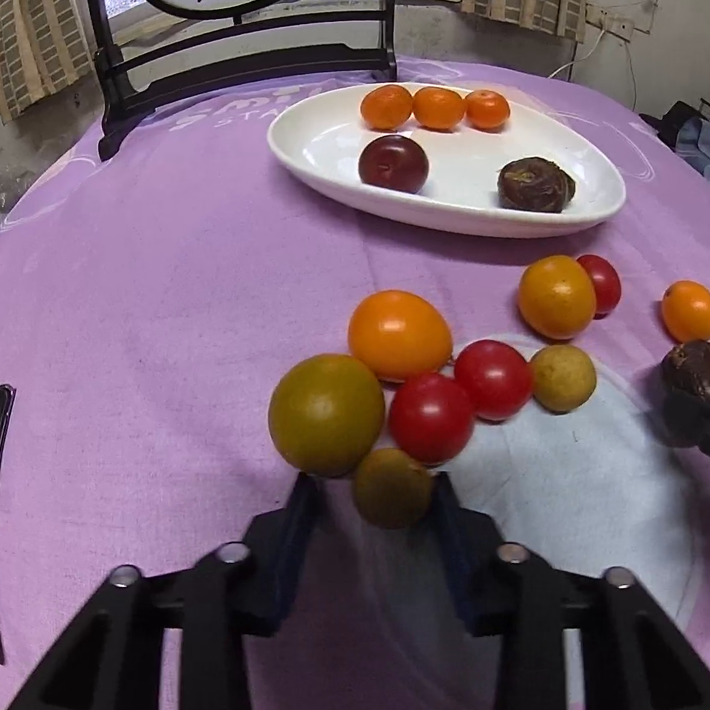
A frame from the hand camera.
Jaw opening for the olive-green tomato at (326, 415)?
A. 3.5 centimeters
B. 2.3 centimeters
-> A
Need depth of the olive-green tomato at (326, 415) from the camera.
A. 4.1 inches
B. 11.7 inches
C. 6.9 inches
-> A
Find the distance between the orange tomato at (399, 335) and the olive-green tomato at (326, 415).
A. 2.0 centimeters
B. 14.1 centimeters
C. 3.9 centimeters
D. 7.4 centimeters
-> C
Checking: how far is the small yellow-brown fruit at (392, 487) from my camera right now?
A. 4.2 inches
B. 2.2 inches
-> A
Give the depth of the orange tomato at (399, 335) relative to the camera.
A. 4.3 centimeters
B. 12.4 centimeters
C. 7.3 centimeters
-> B
